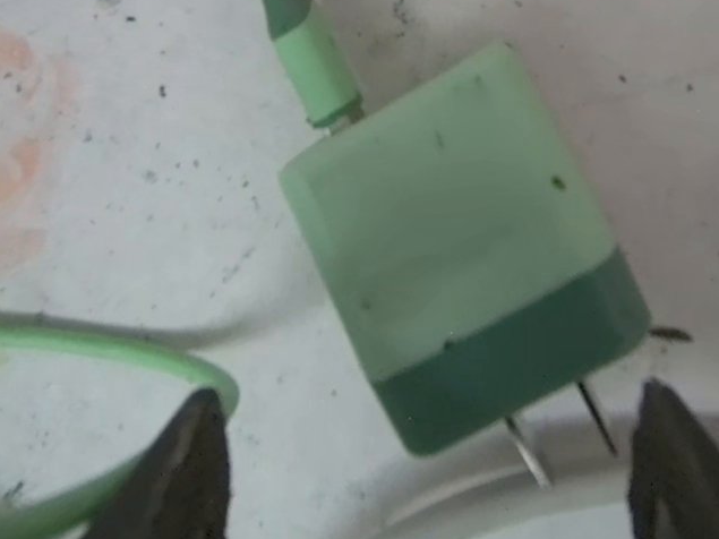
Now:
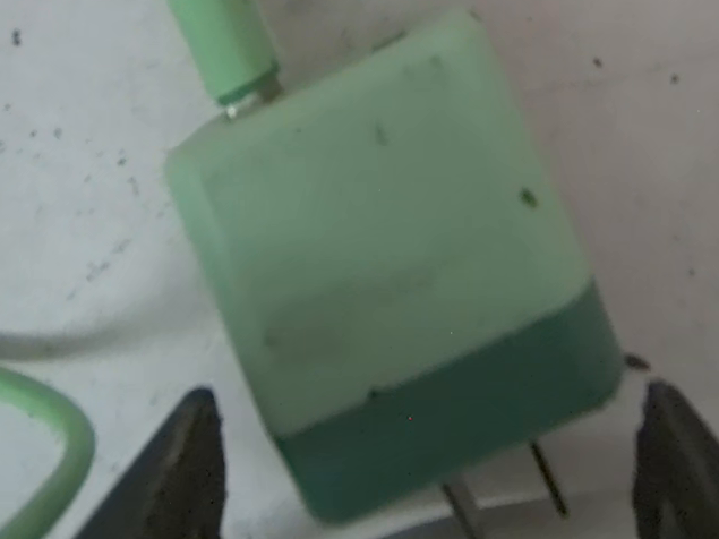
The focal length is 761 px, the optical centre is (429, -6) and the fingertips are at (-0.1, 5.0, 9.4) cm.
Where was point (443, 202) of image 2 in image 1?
[490, 189]
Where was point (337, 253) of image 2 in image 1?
[411, 234]
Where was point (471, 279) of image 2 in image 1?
[518, 249]
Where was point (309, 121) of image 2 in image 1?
[384, 132]
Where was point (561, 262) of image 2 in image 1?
[589, 232]
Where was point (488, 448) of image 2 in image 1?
[543, 389]
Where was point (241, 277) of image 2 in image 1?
[341, 257]
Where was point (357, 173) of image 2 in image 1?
[423, 171]
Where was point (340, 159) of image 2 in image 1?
[409, 160]
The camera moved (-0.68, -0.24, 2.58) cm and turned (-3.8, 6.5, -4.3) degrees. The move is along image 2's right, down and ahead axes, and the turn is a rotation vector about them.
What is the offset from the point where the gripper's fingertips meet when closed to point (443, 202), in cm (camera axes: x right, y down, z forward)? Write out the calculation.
Match in image 1: (490, 189)
Lens distortion: small
Corrected for the turn = (490, 189) rotated by (3.8, -6.5, 4.3) degrees = (391, 136)
Disparity in y = 136 - 202 = -66 px
Pixels from centre = 136 - (-6) = 142 px
Depth = (focal length * move down - pixels from centre * move ahead) / disparity = (761 * (-0.24) - 142 * 2.58) / (-66) = (-182.64 - 366.36) / (-66) = -549 / (-66) = 8.3 cm
Right of the camera ~ 0.1 cm
Down from the camera ~ 2.1 cm
Offset = (right, down, depth) - fingertips = (0.1, 2.1, 8.3) - (-0.1, 5.0, 9.4) = (0.2, -2.9, -1.1) cm
Would closing now pinch that exact spot? no
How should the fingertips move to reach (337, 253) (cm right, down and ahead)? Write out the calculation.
Match in image 1: (411, 234)
Lens distortion: small
Corrected for the turn = (411, 234) rotated by (3.8, -6.5, 4.3) degrees = (309, 177)
Disparity in y = 177 - 253 = -76 px
Pixels from centre = 177 - (-6) = 183 px
Depth = (focal length * move down - pixels from centre * move ahead) / disparity = (761 * (-0.24) - 183 * 2.58) / (-76) = (-182.64 - 472.14) / (-76) = -654.78 / (-76) = 8.6 cm
Right of the camera ~ -1.0 cm
Down from the camera ~ 2.7 cm
Offset = (right, down, depth) - fingertips = (-1.0, 2.7, 8.6) - (-0.1, 5.0, 9.4) = (-0.9, -2.3, -0.8) cm
Would closing now pinch that exact spot? no
